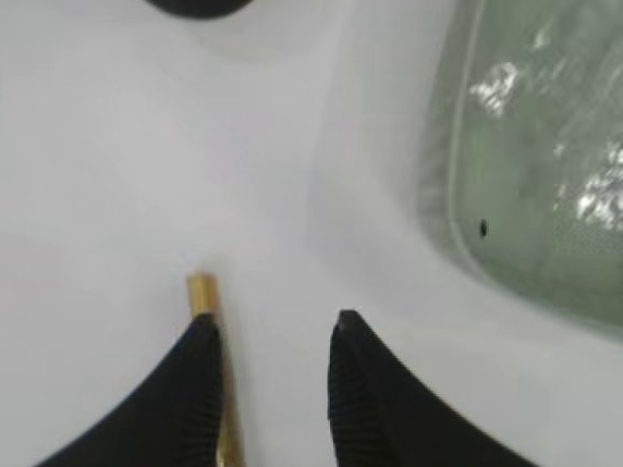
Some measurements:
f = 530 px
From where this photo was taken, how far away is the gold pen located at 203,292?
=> 10.0 in
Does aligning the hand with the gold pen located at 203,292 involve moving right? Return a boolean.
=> False
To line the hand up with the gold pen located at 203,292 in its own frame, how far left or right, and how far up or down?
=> Left by 1.2 in, down by 2.6 in
